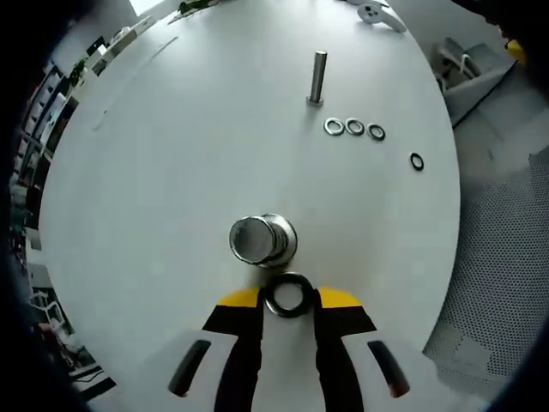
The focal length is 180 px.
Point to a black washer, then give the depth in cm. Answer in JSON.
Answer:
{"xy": [287, 294], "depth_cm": 12.2}

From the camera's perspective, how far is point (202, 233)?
133 mm

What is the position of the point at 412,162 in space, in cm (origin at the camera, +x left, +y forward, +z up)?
(-12.2, 14.1, 4.5)

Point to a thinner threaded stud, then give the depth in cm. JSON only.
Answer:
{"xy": [317, 77], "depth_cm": 11.9}

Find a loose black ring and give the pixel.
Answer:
(417, 161)

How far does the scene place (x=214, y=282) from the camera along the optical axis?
0.125 metres

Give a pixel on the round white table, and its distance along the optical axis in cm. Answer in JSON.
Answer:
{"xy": [171, 172], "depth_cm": 14.4}

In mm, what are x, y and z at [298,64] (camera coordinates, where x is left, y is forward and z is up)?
(-14, 169, 176)

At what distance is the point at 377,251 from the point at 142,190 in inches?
8.81

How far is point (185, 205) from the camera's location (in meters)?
0.137

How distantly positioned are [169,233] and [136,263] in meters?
0.056

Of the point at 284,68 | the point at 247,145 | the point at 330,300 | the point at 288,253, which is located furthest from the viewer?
the point at 284,68

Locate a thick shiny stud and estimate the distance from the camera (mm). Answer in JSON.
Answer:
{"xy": [262, 239], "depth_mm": 65}

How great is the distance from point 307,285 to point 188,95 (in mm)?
238

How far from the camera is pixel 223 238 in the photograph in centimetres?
13.2

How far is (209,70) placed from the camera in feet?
0.570

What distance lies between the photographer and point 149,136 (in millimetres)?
155

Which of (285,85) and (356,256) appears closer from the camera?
(356,256)

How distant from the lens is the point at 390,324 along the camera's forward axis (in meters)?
0.113

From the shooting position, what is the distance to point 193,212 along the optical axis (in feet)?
0.446

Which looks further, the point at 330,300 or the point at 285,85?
the point at 285,85

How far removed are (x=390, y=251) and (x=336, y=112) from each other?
0.440ft
